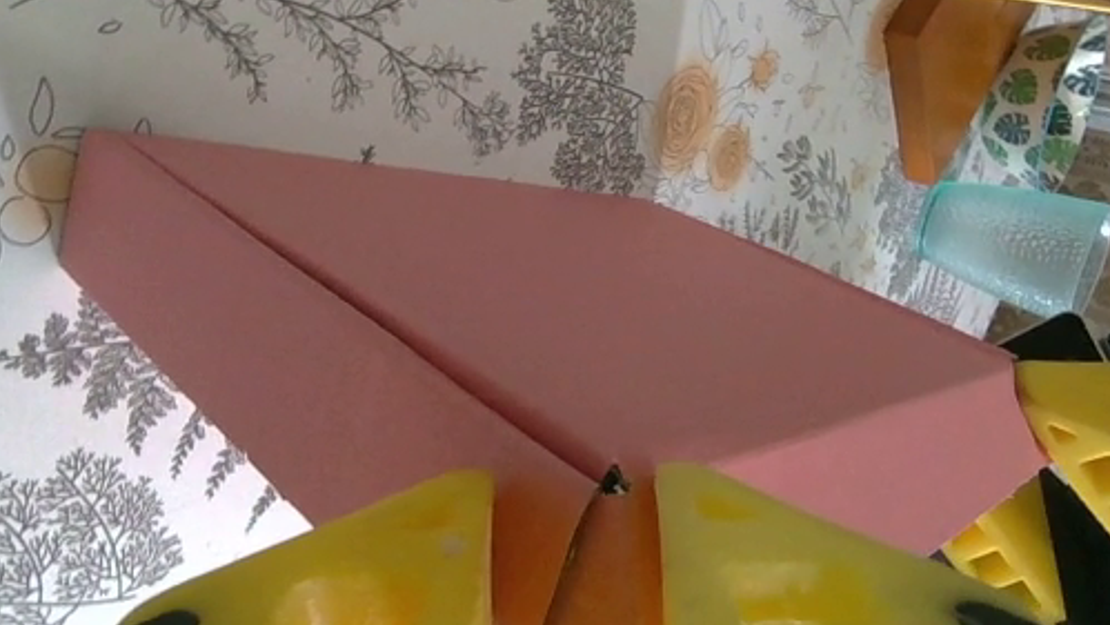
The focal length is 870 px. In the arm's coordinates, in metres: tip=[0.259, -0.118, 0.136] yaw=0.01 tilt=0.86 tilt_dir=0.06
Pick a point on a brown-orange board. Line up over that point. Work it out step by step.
Brown-orange board: at (948, 36)
Going straight down, the gripper lands at: (373, 387)
Error right in the picture ≈ 0.415 m
Error up in the picture ≈ -0.040 m, ignoring height (the point only appears above the landing spot because of the viewpoint)
Picture right, in the arm's axes = (cos(yaw), sin(yaw)) = (cos(0.01), sin(0.01)) = (1.000, 0.010)
Picture up, in the arm's axes = (-sin(yaw), cos(yaw)) = (-0.010, 1.000)
Move = error right × picture right + error up × picture up = 0.415 × (1.000, 0.010) + (-0.040) × (-0.010, 1.000) = (0.415, -0.036) m
Goal = tip + move = (0.259, -0.118) + (0.415, -0.036) = (0.674, -0.154) m
Distance to move = √(0.415² + (-0.036)²) = 0.417 m
Lined up before moving (within 0.02 m)? 0.417 ≥ 0.02, so no
